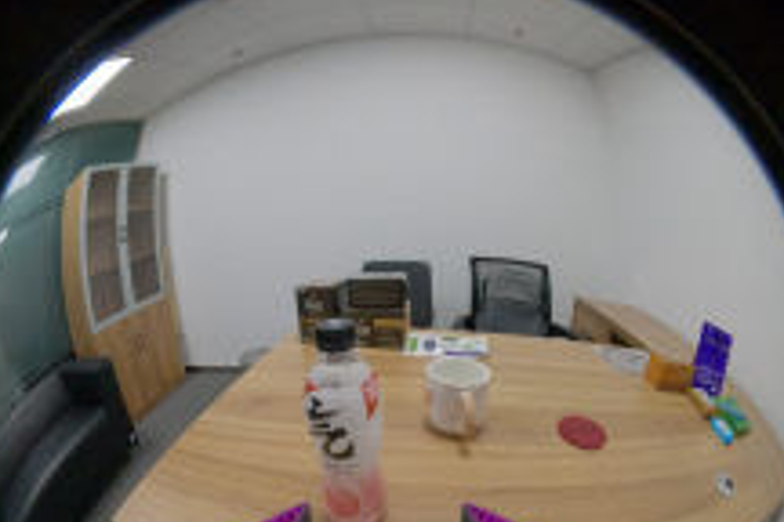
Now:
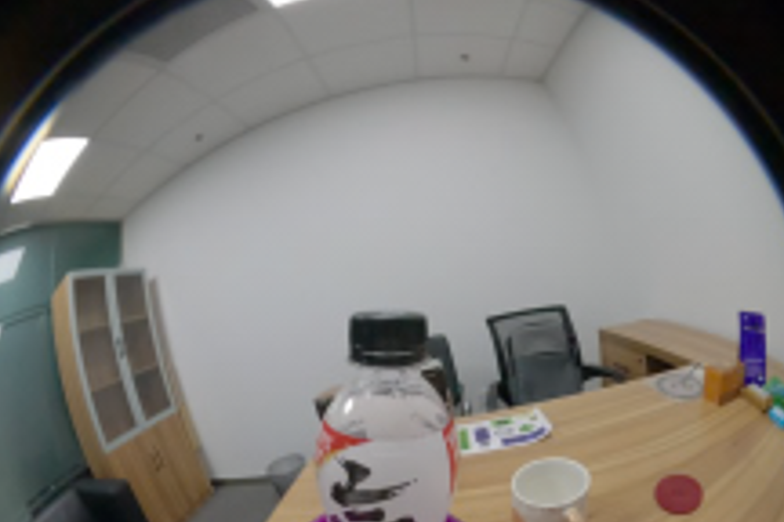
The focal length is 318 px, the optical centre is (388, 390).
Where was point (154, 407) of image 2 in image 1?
[144, 292]
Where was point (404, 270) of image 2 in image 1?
[406, 196]
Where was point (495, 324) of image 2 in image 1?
[477, 264]
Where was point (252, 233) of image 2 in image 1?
[269, 140]
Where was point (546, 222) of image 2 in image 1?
[553, 189]
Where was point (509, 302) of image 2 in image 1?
[498, 249]
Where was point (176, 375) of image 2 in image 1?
[170, 263]
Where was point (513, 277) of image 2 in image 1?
[508, 227]
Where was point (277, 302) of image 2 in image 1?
[279, 205]
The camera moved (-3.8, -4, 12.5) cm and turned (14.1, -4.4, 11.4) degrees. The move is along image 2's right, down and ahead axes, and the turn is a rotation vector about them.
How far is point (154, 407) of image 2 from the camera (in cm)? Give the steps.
In image 1: (144, 292)
Lens distortion: too large to triangulate
Depth ≈ 175.3 cm
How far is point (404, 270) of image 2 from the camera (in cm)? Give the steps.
In image 1: (406, 196)
Lens distortion: too large to triangulate
Depth ≈ 167.7 cm
